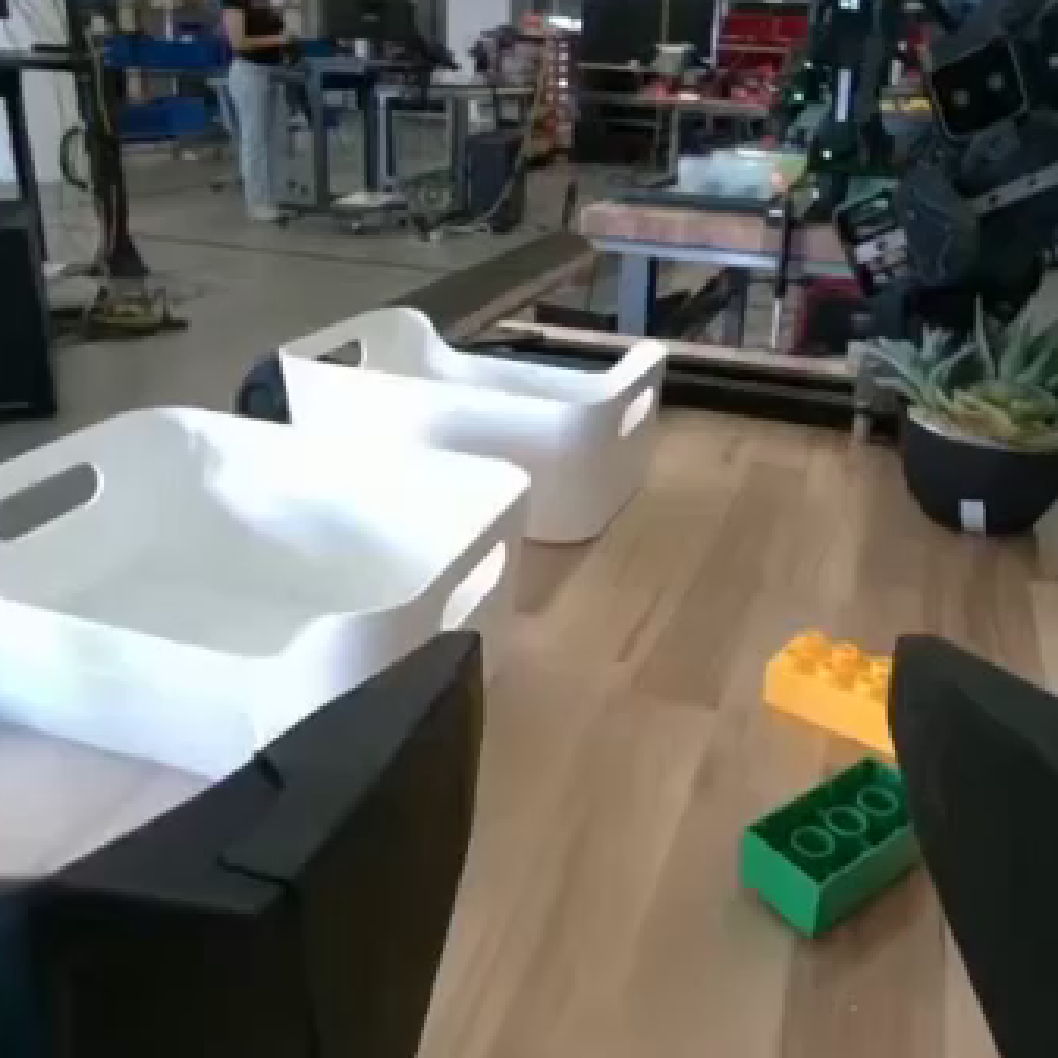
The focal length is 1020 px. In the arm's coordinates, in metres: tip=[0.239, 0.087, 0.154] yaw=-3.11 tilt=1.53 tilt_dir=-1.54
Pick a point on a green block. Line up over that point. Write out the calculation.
Green block: pixel (827, 855)
Where the gripper would land: below the image
Gap right in the image ≈ 0.061 m
Gap up in the image ≈ 0.150 m
Image right, in the arm's axes = (cos(yaw), sin(yaw)) = (cos(-3.11), sin(-3.11)) = (-1.000, -0.032)
Image up, in the arm's axes = (-sin(yaw), cos(yaw)) = (0.032, -1.000)
Move = gap right · image right + gap up · image up = 0.061 · (-1.000, -0.032) + 0.150 · (0.032, -1.000) = (-0.056, -0.152) m
Target = tip + move = (0.239, 0.087) + (-0.056, -0.152) = (0.183, -0.065) m
Length of the move = √((-0.056)² + (-0.152)²) = 0.162 m
Lined up already (within 0.02 m)? 0.162 ≥ 0.02, so no
